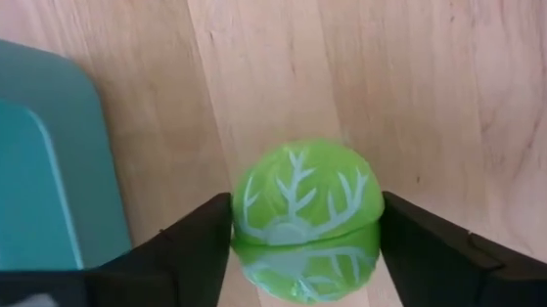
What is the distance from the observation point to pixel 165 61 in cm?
12.2

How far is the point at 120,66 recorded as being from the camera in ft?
0.41

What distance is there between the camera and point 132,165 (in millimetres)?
135

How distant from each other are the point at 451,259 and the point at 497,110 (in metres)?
0.07

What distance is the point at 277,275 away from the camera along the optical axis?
9.0 cm

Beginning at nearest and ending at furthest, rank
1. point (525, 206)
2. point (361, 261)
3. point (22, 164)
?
1. point (361, 261)
2. point (525, 206)
3. point (22, 164)

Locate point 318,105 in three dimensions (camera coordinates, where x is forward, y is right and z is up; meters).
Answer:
(0.116, 0.016, 0.018)

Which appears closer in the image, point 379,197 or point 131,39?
point 379,197

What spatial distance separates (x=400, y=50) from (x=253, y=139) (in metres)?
0.06

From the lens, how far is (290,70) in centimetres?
11.5

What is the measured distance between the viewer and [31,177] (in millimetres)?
144

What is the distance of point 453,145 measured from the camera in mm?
111

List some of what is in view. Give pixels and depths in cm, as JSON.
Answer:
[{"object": "green ball", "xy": [306, 218], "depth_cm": 8.7}]

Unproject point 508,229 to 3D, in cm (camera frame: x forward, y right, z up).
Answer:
(11.5, 8.5, -2.8)

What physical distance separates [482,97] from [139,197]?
5.46 inches

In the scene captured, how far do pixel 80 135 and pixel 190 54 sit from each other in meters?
0.05

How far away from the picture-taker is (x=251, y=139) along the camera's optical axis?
12.4cm

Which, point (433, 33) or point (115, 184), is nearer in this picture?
point (433, 33)
